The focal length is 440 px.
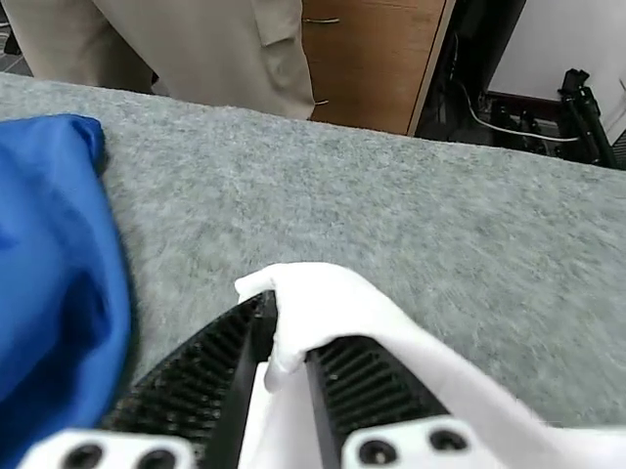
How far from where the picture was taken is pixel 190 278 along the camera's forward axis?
224mm

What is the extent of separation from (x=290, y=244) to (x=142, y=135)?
0.447 ft

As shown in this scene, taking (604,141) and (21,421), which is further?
(604,141)

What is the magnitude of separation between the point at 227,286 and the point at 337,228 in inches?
2.59

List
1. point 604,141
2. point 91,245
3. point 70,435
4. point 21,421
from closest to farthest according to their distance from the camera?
1. point 70,435
2. point 21,421
3. point 91,245
4. point 604,141

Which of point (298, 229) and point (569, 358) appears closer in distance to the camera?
point (569, 358)

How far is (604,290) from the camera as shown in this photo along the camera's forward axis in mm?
205

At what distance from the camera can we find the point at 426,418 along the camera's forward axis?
0.273 ft

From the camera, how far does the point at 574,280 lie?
209 millimetres

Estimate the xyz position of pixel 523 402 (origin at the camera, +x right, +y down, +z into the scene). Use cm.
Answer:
(8.7, 6.7, 17.4)

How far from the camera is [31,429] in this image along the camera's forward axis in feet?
0.549

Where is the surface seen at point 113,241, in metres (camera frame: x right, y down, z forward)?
(-0.093, 0.006, 0.224)

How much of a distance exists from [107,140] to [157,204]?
0.072m

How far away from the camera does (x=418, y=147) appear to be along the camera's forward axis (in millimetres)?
276

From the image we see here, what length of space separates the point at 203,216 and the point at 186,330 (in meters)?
0.070

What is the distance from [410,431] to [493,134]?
110.8 centimetres

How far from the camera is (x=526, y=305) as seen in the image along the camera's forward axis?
7.95 inches

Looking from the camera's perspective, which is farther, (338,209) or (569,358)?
(338,209)

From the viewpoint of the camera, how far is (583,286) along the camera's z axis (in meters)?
0.207

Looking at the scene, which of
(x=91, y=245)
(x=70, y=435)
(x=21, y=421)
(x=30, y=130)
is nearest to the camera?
(x=70, y=435)

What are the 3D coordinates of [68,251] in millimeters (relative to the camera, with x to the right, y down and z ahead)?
(-111, 11, 214)

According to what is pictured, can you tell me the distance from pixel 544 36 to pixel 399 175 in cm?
92.4

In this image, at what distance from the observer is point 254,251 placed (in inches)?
9.18
